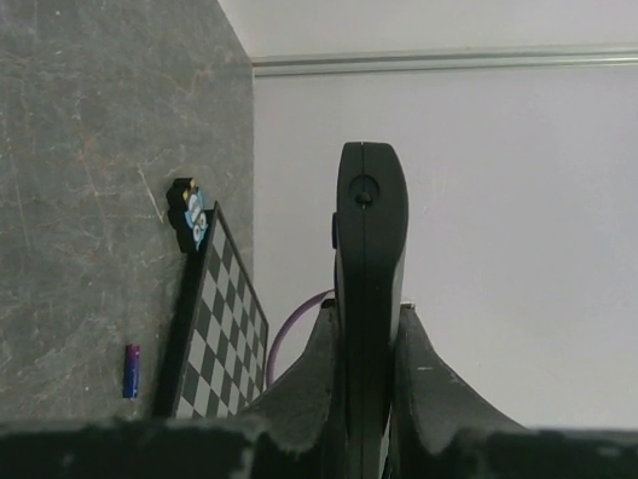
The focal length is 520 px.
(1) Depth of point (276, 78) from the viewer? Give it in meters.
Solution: 0.956 meters
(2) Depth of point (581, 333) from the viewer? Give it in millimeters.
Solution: 819 millimeters
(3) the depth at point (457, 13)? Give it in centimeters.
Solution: 79.6 centimeters
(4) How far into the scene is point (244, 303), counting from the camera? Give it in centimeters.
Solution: 73.9 centimeters
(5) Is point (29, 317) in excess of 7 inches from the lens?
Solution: Yes
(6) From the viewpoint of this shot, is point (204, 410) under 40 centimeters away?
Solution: No
